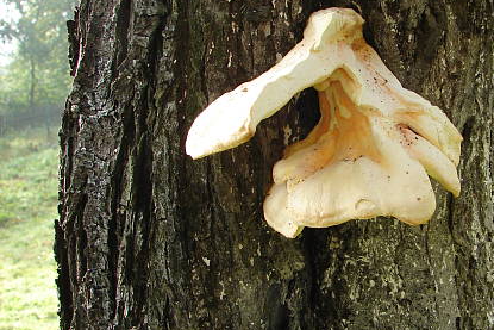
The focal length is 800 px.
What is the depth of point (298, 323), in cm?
82.2
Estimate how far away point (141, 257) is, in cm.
78.8
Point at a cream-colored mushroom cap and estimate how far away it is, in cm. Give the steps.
Location: (345, 135)
Opposite edges: (229, 92), (457, 180)
Apparent span = sqrt((457 - 229)^2 + (180 - 92)^2) = 244 px
Real span ≈ 22.0 cm
Depth = focal length * real span / apparent span = 800 * 22.0 / 244 = 72.1 cm
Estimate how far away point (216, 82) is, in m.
0.78
